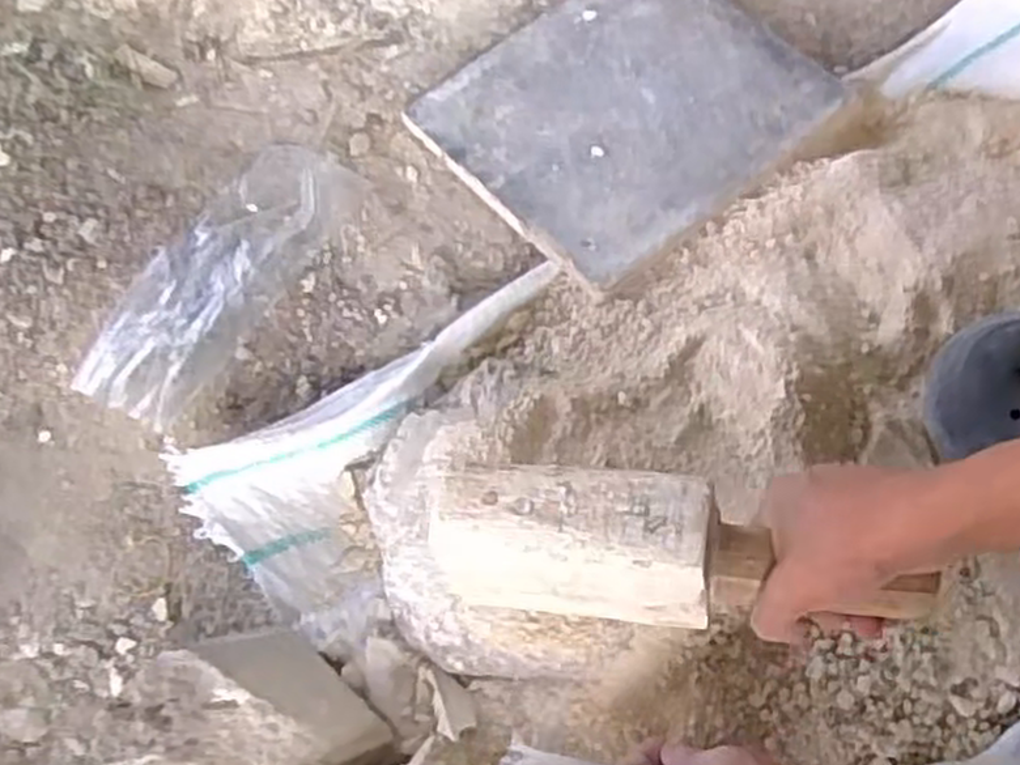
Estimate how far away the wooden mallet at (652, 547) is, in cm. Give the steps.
Edge pixels: (427, 534), (939, 576)
Actual size ≈ 26.0 cm
Size in pixels = √((939 - 427)² + (576 - 534)²) = 514 px
Focal length ≈ 1000 px
Depth = focal length · actual size / size in pixels = 1000 · 26.0 / 514 = 50.6 cm
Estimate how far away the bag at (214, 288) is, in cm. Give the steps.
Edge pixels: (325, 152), (112, 409)
Actual size ≈ 24.3 cm
Size in pixels = √((325 - 112)² + (409 - 152)²) = 334 px
Depth = focal length · actual size / size in pixels = 1000 · 24.3 / 334 = 72.8 cm
